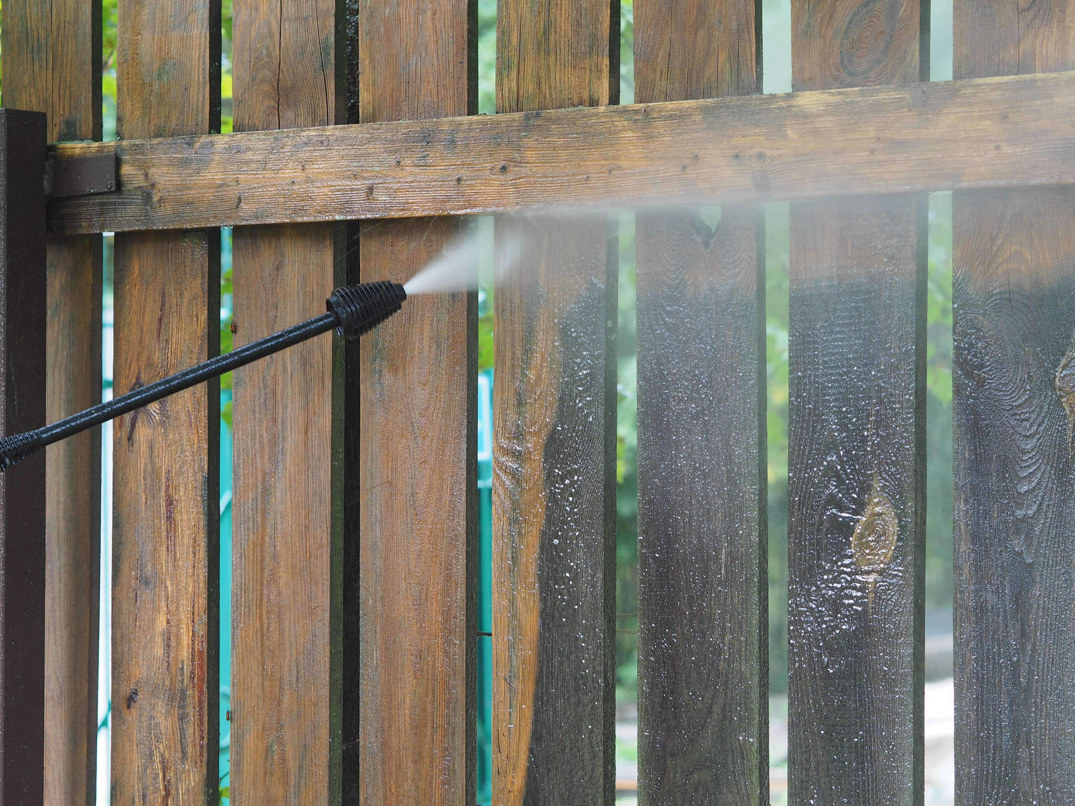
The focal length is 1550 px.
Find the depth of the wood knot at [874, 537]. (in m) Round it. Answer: 1.18 m
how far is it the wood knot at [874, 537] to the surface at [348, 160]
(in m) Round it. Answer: 0.53 m
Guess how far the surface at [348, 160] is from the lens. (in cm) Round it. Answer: 129 cm
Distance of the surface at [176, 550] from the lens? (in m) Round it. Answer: 1.36 m
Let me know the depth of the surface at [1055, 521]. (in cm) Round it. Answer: 114 cm
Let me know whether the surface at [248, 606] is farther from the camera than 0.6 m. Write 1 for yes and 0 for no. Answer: 1
